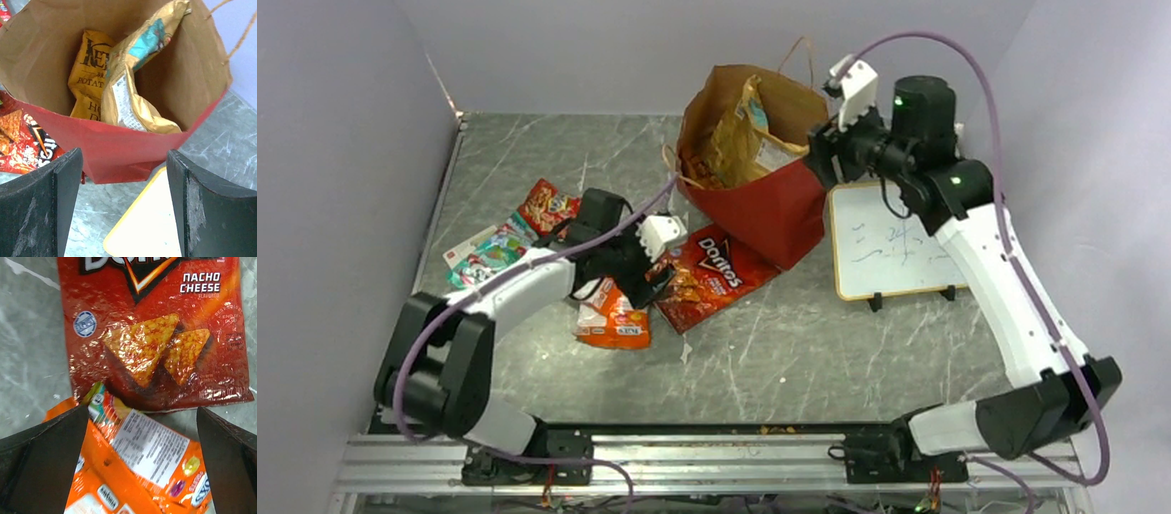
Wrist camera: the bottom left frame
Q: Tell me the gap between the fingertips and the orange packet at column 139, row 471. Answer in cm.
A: About 6.5 cm.
